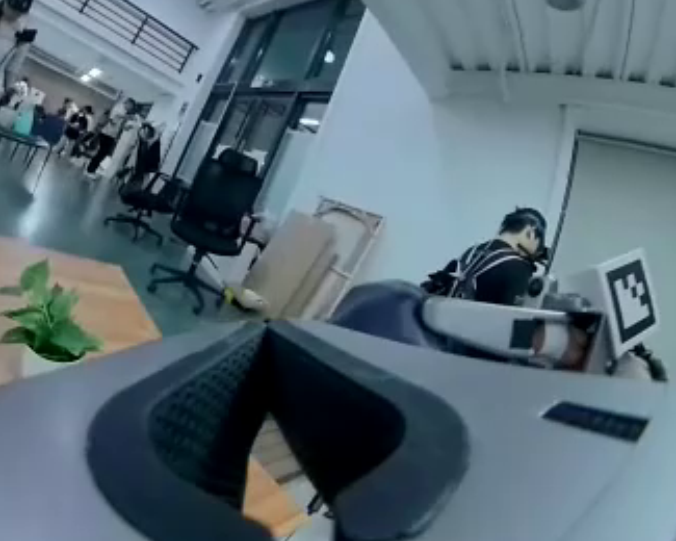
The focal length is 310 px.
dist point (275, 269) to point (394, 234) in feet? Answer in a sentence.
It's about 3.8 feet.

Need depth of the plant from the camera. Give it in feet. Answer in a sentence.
I'd say 1.3 feet.

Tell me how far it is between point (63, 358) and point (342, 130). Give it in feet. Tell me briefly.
Approximately 10.9 feet.

